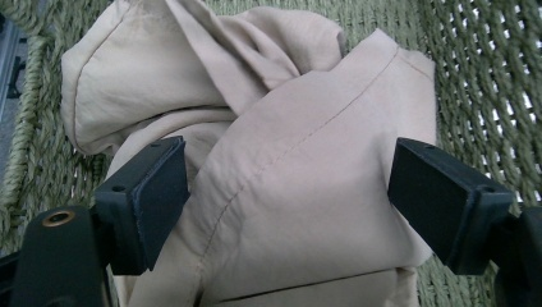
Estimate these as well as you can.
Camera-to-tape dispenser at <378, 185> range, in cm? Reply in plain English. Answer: The camera can't see the tape dispenser from here.
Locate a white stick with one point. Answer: I don't see the white stick anywhere in the frame.
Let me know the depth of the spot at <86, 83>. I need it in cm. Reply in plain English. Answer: From the viewpoint of this photo, the spot at <86, 83> is 12.7 centimeters away.
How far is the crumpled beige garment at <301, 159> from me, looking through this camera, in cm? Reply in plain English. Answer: The crumpled beige garment at <301, 159> lies at roughly 9.8 centimeters from the camera.
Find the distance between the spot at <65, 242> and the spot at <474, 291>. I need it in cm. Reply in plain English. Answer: The actual distance between the spot at <65, 242> and the spot at <474, 291> is close to 22.9 centimeters.
